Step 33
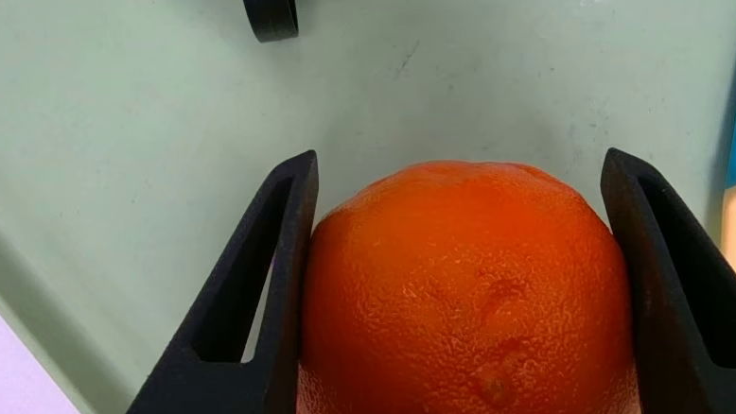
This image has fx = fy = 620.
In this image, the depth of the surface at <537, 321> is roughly 93 mm.
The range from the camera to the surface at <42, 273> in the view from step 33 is 172 mm.
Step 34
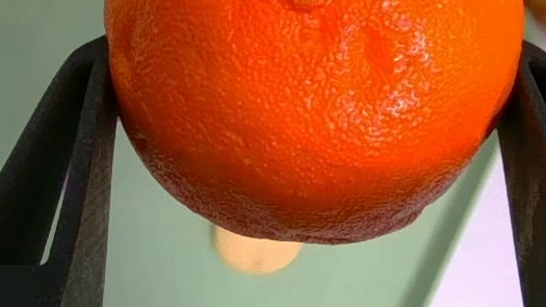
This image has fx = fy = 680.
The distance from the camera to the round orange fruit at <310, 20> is 92 mm.
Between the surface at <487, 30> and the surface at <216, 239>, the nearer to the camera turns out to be the surface at <487, 30>.
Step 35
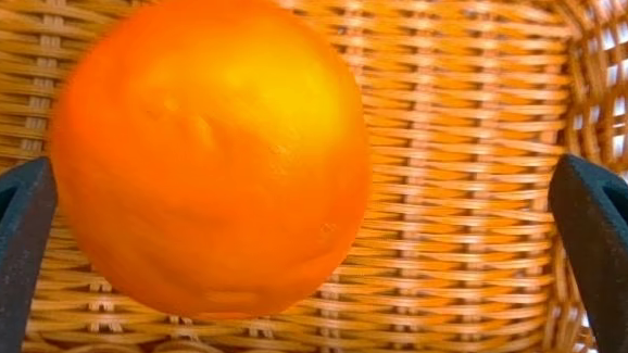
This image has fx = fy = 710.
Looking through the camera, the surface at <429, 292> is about 227 mm away.
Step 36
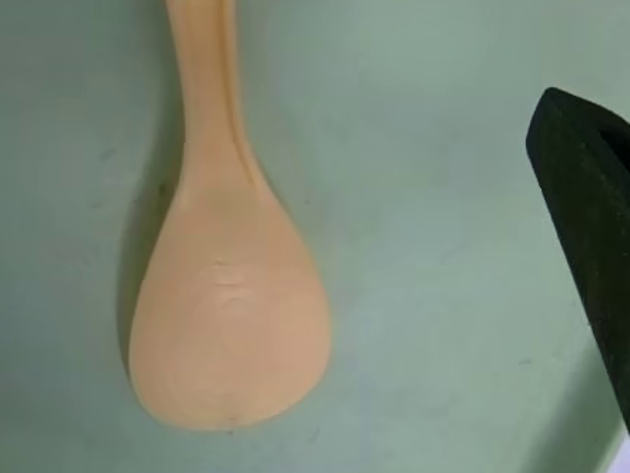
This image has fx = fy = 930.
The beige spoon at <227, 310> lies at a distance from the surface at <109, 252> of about 26 mm.
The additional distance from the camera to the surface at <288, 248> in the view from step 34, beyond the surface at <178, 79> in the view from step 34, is 213 mm.
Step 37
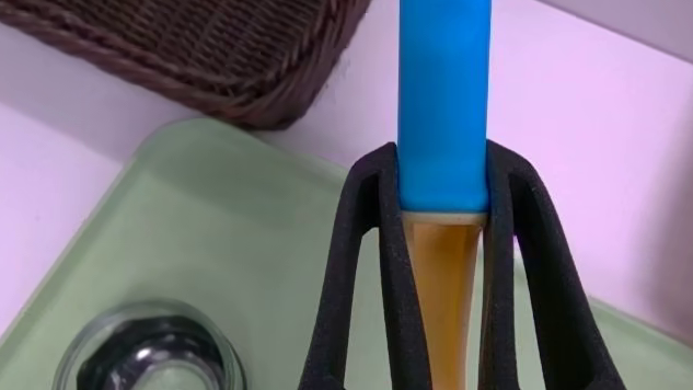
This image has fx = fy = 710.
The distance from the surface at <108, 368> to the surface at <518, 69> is 271 mm.
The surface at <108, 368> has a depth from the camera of 317 mm.
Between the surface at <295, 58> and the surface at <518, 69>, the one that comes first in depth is the surface at <295, 58>.
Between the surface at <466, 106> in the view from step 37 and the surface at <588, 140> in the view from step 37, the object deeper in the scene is the surface at <588, 140> in the view from step 37.
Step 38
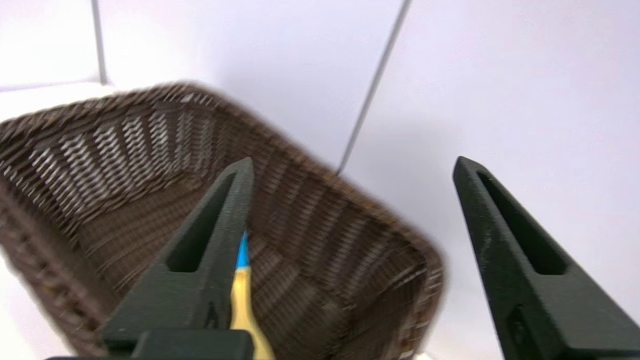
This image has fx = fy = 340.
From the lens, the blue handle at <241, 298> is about 261 mm away.
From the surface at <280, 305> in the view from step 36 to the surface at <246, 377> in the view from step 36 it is 18 mm.
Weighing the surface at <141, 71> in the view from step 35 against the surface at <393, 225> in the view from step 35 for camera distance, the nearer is the surface at <141, 71> in the view from step 35.
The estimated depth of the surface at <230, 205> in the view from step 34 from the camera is 105 mm.
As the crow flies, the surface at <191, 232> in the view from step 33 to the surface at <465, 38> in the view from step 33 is 97 mm.
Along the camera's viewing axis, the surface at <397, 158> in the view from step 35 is 225 mm out.
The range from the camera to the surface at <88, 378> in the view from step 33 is 163 mm.
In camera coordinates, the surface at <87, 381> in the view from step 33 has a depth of 163 mm.
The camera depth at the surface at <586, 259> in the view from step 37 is 361 mm.
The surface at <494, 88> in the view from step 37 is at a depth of 406 mm.
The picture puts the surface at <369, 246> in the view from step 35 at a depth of 221 mm.
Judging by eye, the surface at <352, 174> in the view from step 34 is 97 mm from the camera.
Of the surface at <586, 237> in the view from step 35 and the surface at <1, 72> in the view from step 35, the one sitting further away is the surface at <1, 72> in the view from step 35.
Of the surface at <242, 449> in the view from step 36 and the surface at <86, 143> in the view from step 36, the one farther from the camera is the surface at <242, 449> in the view from step 36.
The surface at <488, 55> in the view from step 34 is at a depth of 100 mm.
